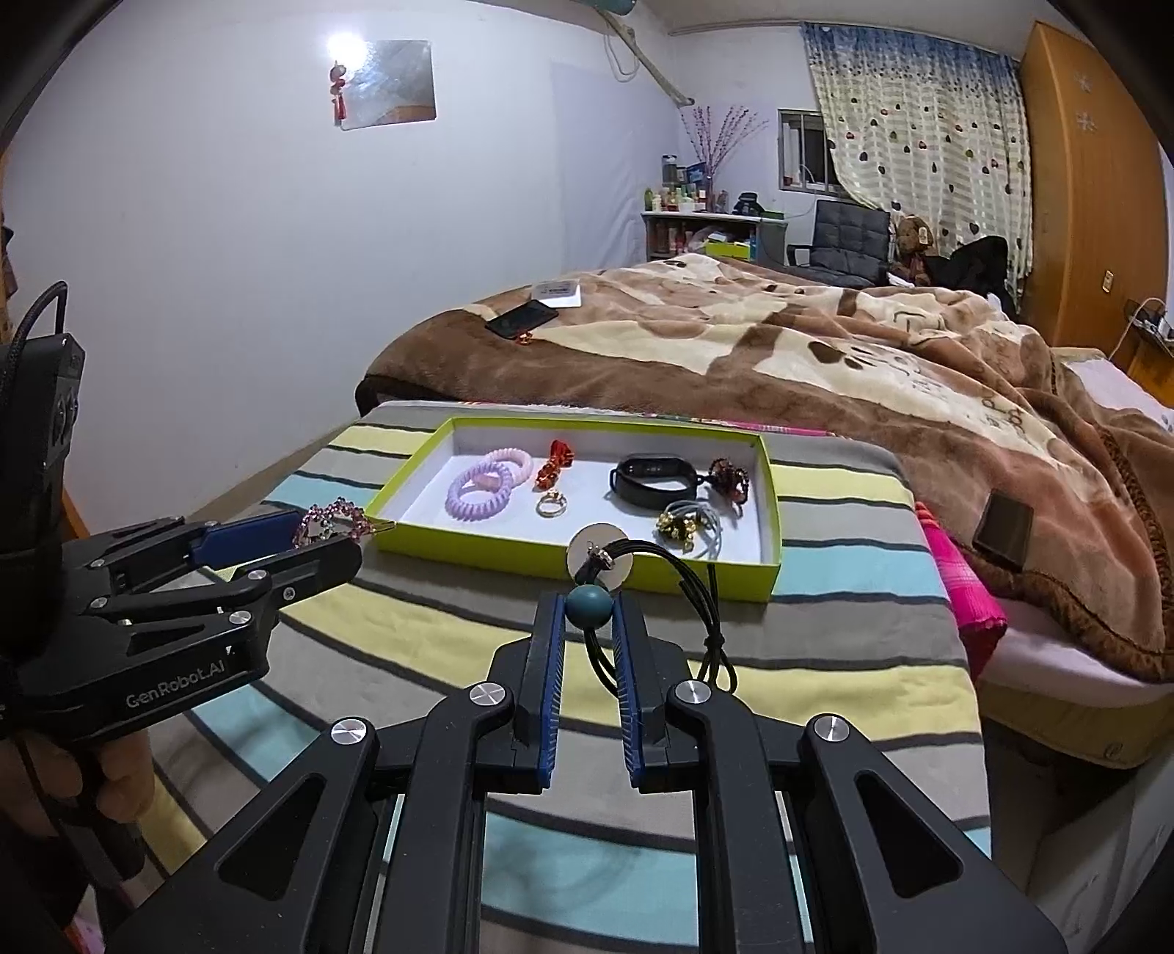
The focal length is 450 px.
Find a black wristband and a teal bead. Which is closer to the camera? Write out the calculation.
Black wristband: at (637, 468), depth ~ 35.2 cm
Teal bead: at (588, 604), depth ~ 11.8 cm
Compare the depths: 11.8 < 35.2
Answer: teal bead
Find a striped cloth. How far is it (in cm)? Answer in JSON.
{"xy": [588, 866], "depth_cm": 14.1}
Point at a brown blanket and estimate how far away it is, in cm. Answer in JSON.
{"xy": [927, 376], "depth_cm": 66.8}
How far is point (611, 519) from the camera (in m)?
0.32
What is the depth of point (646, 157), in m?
2.09
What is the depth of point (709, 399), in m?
0.60
